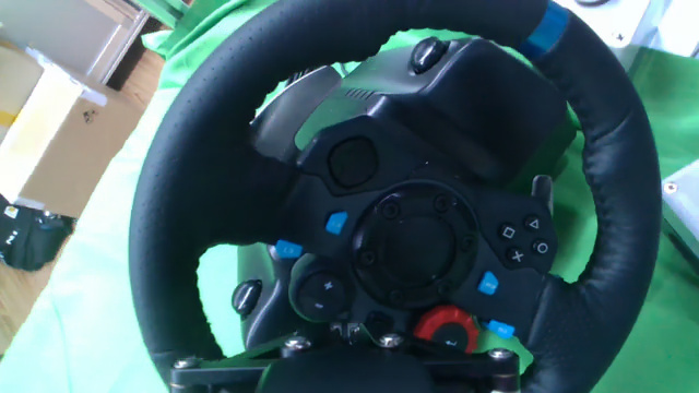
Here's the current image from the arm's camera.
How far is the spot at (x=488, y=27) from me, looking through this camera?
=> 22 cm.
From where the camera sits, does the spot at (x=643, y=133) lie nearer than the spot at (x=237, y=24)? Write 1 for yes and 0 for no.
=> 1
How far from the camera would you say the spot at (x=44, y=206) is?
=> 164 cm.
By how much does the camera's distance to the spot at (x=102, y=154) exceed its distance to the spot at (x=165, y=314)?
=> 149 cm.
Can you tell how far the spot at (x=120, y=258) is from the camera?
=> 58 cm.
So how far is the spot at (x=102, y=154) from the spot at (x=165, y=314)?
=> 169 cm.
